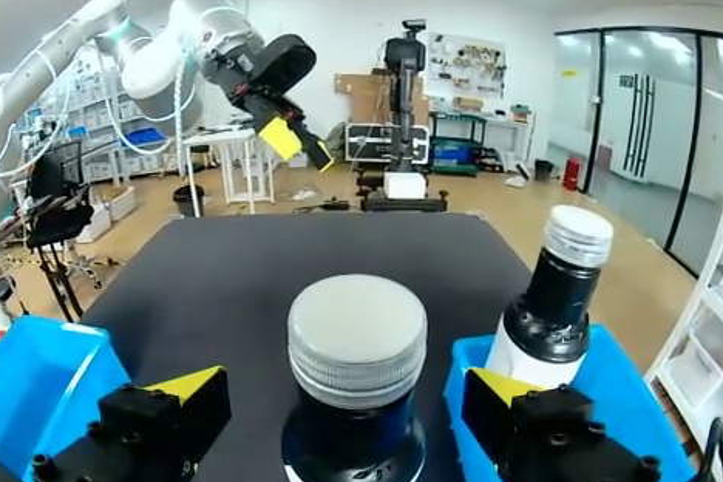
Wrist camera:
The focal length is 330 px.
**In the picture, would the cap at pixel 356,323 be moved right or left to get to the bottle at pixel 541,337?**
right

**Is the cap at pixel 356,323 more than 80 mm wide from edge to edge? Reply YES or NO.**
NO

**If the bottle stays put, does the cap at pixel 356,323 need a nudge closer to the camera or farther from the camera to meet it?**
farther

